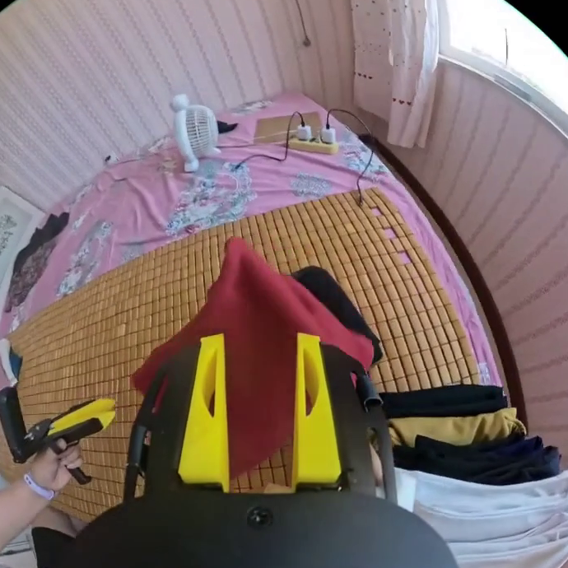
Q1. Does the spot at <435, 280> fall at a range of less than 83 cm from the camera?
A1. yes

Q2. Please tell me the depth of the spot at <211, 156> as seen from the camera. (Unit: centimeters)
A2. 84.3 cm

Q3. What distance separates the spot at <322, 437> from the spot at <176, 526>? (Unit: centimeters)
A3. 4.9 cm

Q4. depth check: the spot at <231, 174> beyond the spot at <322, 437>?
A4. yes

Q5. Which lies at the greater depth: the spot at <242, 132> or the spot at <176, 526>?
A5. the spot at <242, 132>

